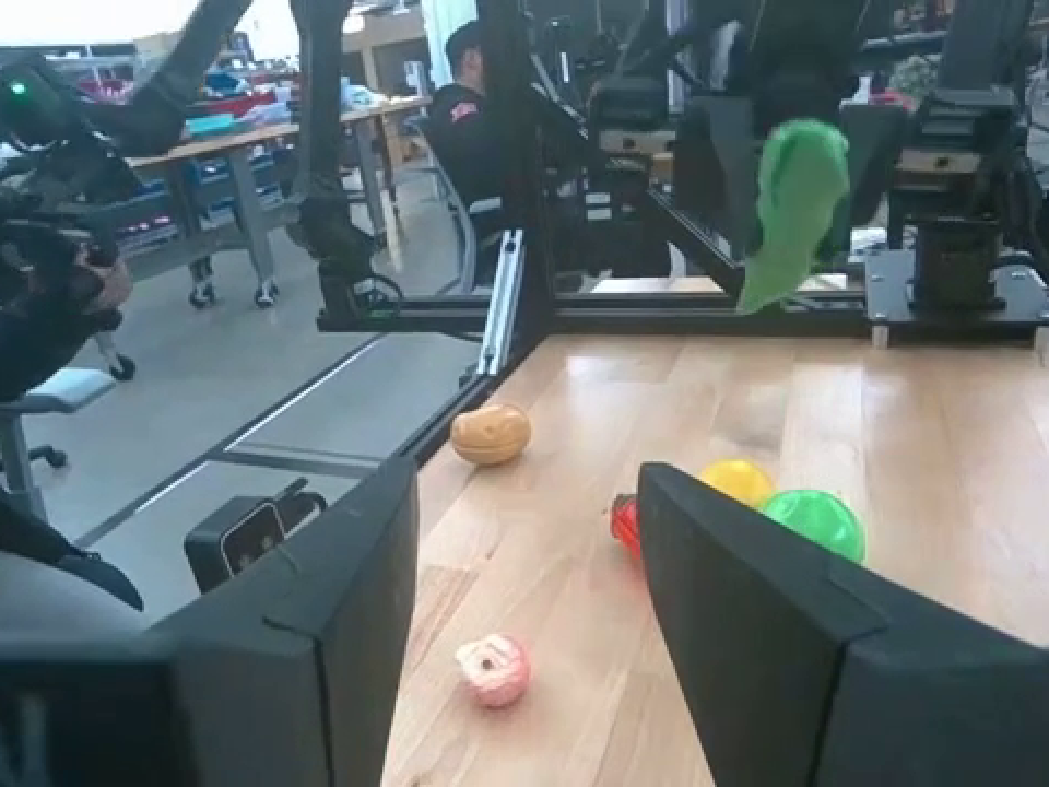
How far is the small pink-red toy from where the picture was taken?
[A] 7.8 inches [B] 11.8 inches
B
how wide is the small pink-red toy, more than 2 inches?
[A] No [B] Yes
A
